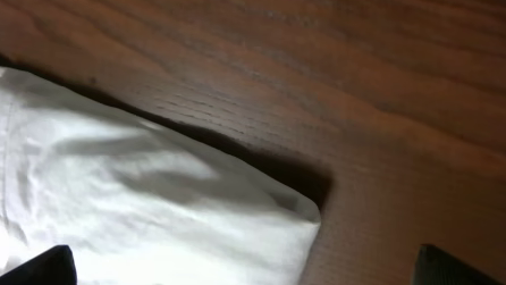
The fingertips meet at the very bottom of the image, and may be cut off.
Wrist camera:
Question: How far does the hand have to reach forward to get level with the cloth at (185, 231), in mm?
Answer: Roughly 117 millimetres.

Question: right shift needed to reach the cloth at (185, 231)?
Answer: no

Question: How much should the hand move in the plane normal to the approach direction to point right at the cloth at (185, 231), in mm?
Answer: Left 36 millimetres, down 78 millimetres.

